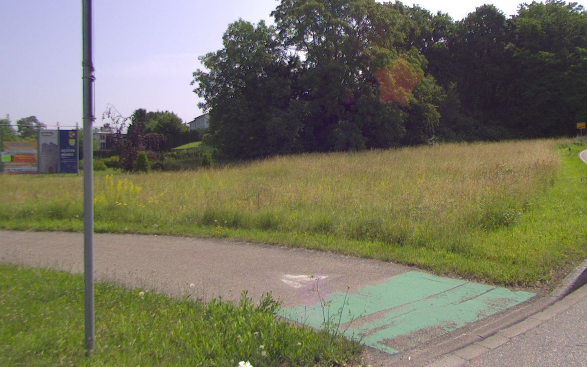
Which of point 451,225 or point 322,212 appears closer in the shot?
point 451,225

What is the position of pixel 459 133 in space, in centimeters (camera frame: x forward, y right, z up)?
(6277, 2492, 719)

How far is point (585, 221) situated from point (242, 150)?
43.7 metres

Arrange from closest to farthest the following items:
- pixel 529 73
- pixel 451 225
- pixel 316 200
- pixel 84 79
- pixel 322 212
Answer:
pixel 84 79 < pixel 451 225 < pixel 322 212 < pixel 316 200 < pixel 529 73

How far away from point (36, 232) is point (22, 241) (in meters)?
1.12

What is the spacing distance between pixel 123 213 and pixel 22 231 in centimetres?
200

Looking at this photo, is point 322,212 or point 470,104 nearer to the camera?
point 322,212

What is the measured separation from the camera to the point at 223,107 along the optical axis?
5199cm

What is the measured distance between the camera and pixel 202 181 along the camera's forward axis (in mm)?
16554

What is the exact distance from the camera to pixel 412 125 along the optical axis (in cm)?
5547

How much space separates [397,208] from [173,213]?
6.44 m

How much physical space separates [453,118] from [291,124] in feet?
107

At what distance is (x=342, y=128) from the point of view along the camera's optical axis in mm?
43421

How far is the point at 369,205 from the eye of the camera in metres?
8.85

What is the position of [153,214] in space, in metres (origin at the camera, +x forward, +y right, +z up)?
(10.29, -3.21, -0.68)

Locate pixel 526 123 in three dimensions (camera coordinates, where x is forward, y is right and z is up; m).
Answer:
(66.04, 37.37, 9.08)

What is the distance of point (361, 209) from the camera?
877 centimetres

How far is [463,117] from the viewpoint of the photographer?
211 feet

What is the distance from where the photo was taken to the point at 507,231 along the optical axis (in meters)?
7.03

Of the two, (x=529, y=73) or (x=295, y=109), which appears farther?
(x=529, y=73)

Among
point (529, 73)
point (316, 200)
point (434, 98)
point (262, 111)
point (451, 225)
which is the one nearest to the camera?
point (451, 225)

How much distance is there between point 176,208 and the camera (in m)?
12.4

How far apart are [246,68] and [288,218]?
42.3 m
